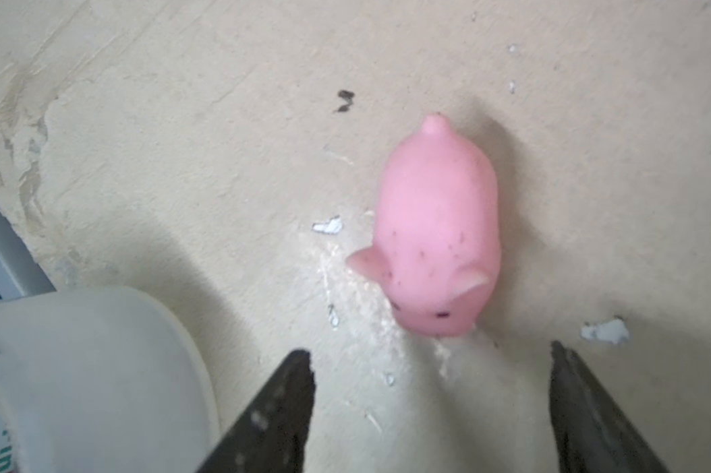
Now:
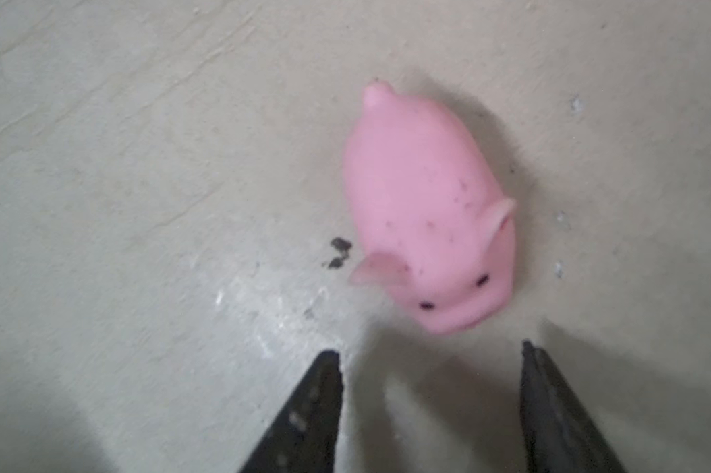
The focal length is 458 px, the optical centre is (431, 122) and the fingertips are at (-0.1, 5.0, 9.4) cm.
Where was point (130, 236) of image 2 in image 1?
[195, 113]
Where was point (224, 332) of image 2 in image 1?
[266, 170]
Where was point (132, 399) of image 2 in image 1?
[207, 224]
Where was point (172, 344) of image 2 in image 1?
[231, 184]
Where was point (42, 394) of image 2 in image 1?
[146, 230]
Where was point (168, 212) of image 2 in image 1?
[219, 92]
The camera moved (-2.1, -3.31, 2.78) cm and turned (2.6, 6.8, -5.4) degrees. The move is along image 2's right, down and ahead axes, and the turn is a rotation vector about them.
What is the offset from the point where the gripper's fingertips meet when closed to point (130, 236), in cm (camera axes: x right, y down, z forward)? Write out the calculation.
In image 1: (195, 113)
Lens distortion: small
Corrected for the turn = (195, 113) rotated by (-2.6, -6.8, 5.4) degrees = (123, 107)
Parallax in y = 107 − 236 = -129 px
Pixels from centre = 107 − 122 = -15 px
Depth = (focal length × move down − pixels from centre × move ahead) / parallax = (458 × (-3.31) − (-15) × 2.78) / (-129) = (-1515.98 − (-41.7)) / (-129) = -1474.28 / (-129) = 11.4 cm
Right of the camera ≈ -7.5 cm
Down from the camera ≈ 2.7 cm
From the fingertips = (right, down, depth) − fingertips = (-7.5, 2.7, 11.4) − (-0.1, 5.0, 9.4) = (-7.4, -2.3, 2.0) cm
Between the fingers? no
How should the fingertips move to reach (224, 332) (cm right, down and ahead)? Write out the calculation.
In image 1: (266, 170)
Lens distortion: small
Corrected for the turn = (266, 170) rotated by (-2.6, -6.8, 5.4) degrees = (195, 175)
Parallax in y = 175 − 332 = -157 px
Pixels from centre = 175 − 122 = 53 px
Depth = (focal length × move down − pixels from centre × move ahead) / parallax = (458 × (-3.31) − 53 × 2.78) / (-157) = (-1515.98 − 147.34) / (-157) = -1663.32 / (-157) = 10.6 cm
Right of the camera ≈ -4.8 cm
Down from the camera ≈ 4.6 cm
From the fingertips = (right, down, depth) − fingertips = (-4.8, 4.6, 10.6) − (-0.1, 5.0, 9.4) = (-4.7, -0.4, 1.2) cm
Between the fingers? maybe
